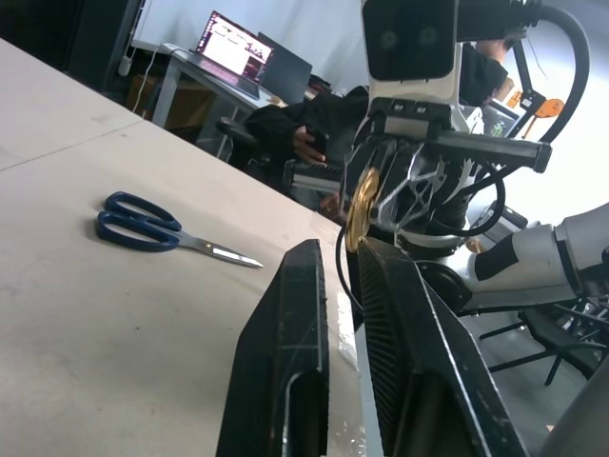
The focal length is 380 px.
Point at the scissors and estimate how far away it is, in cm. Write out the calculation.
Position in the image: (162, 228)
Endpoints: (103, 211), (254, 268)
Size in pixels = √((254 − 103)² + (268 − 211)²) = 161 px
True size ≈ 15.9 cm
Distance = focal length × true size / size in pixels = 380 × 15.9 / 161 = 37.5 cm
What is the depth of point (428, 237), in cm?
31.9
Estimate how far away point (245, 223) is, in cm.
49.1
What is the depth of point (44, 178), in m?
0.353
